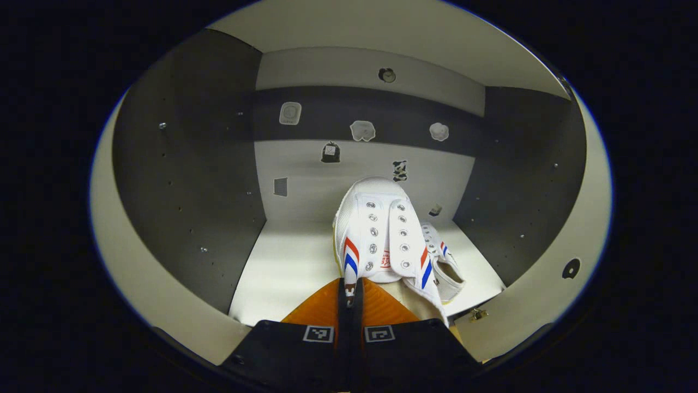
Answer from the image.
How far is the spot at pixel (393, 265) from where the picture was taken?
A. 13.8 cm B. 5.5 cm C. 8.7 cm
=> A
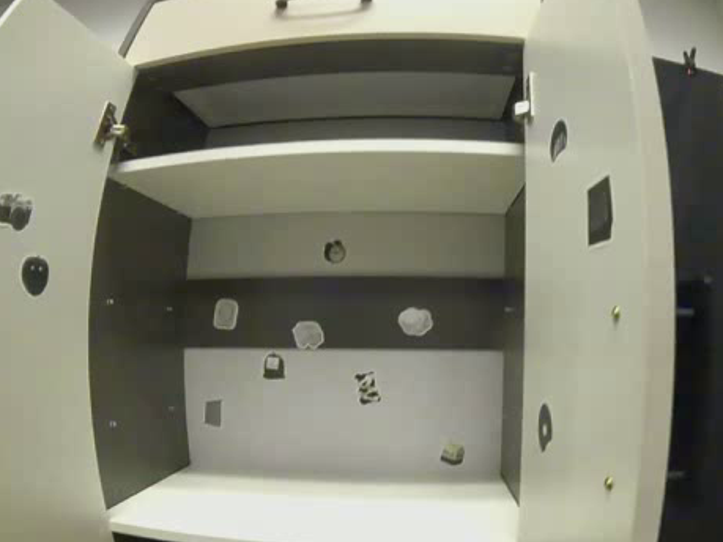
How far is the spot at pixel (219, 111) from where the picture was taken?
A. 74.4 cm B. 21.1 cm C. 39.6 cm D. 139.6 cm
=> A
